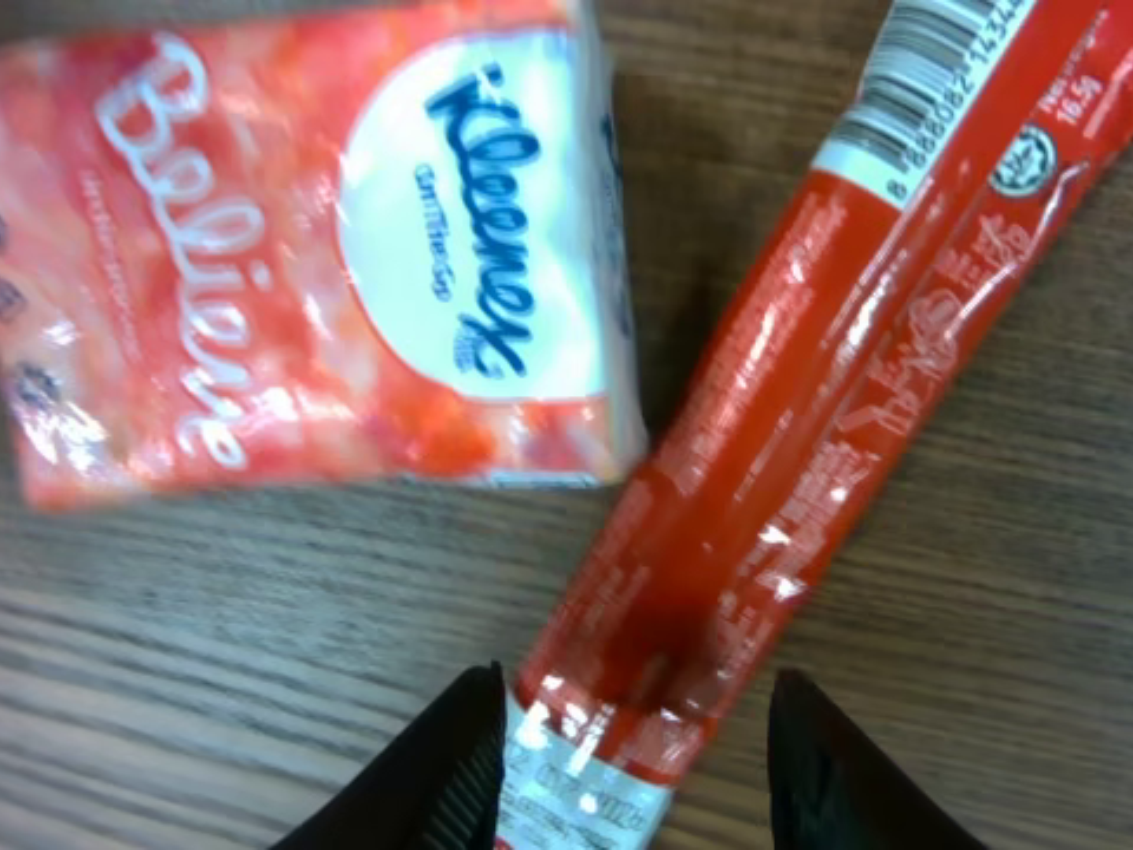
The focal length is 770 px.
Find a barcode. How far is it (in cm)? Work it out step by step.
Location: (942, 38)
Opposite edges: (874, 50), (965, 108)
Size in pixels = √((965 - 874)² + (108 - 50)²) = 108 px
Physical size ≈ 1.4 cm
Distance from the camera = focal length × physical size / size in pixels = 770 × 1.4 / 108 = 10.0 cm
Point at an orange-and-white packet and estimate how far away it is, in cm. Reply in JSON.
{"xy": [1016, 86], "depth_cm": 9.0}
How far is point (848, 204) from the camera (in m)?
0.092
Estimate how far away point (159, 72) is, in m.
0.075
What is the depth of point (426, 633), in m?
0.120
